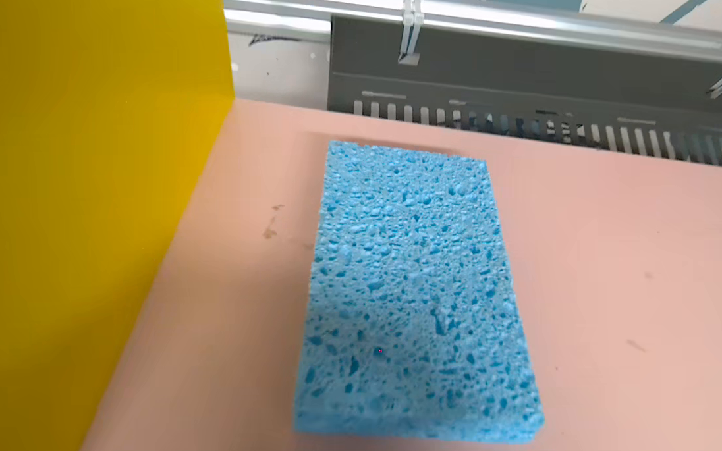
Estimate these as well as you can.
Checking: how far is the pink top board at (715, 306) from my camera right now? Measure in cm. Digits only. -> 18.6
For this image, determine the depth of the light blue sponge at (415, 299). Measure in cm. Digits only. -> 15.3
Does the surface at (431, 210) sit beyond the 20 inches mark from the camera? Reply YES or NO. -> NO
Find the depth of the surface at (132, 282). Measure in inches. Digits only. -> 5.9
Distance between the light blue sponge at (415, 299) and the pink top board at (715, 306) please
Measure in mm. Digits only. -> 141
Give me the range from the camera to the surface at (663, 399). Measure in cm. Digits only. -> 15.4
